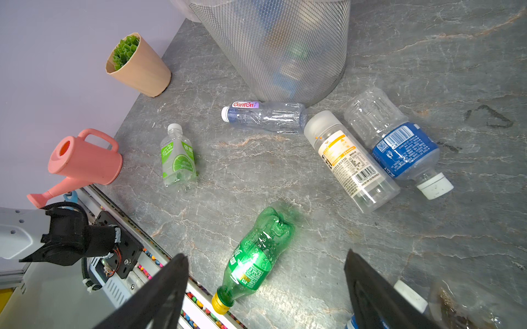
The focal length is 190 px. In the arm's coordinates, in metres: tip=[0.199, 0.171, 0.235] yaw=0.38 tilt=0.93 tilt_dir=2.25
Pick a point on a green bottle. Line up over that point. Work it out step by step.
Green bottle: at (257, 254)
Spot straight below the gripper: (318, 249)
Offset right in the picture: about -0.079 m
Offset up in the picture: about -0.005 m
Picture right, in the arm's axes = (cos(yaw), sin(yaw)) = (cos(0.38), sin(0.38)) = (0.929, 0.371)
Picture up, in the arm's axes = (-sin(yaw), cos(yaw)) = (-0.371, 0.929)
Move = offset right * picture right + offset up * picture up = -0.079 * (0.929, 0.371) + (-0.005) * (-0.371, 0.929) = (-0.072, -0.034) m
New position = tip + move = (0.199, 0.171) + (-0.072, -0.034) = (0.127, 0.137) m
Distance to move = sqrt((-0.072)^2 + (-0.034)^2) = 0.080 m
Lined up already (within 0.02 m)? 0.080 >= 0.02, so no
